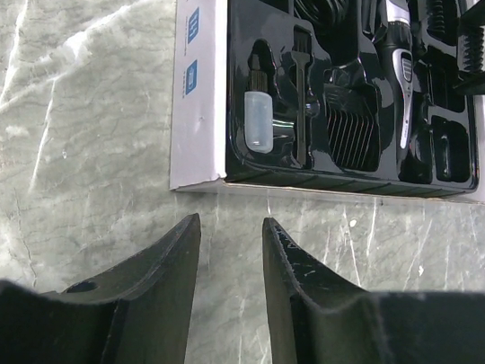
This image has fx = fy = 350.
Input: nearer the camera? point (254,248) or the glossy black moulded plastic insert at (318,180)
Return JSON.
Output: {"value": "glossy black moulded plastic insert at (318,180)"}
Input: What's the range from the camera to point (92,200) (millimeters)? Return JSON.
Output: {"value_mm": 186}
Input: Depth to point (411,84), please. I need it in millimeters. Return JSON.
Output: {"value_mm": 268}
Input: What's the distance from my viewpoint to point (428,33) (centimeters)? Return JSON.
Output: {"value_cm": 29.6}
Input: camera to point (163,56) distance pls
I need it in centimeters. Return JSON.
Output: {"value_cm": 21.6}
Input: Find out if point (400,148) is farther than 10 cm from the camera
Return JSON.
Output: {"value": true}
